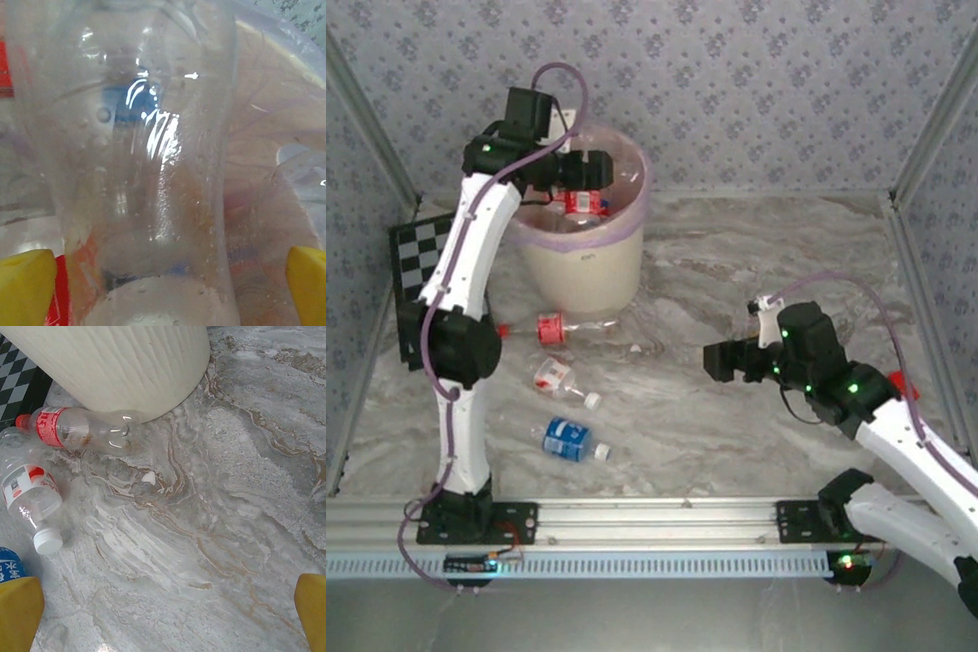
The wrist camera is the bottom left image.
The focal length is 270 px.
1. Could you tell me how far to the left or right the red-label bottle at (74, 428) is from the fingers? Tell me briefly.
Best guess: 12.8cm left.
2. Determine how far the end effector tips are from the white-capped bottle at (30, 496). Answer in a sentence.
Distance is 30.6cm.
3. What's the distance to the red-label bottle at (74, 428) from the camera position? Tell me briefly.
About 36.8cm.
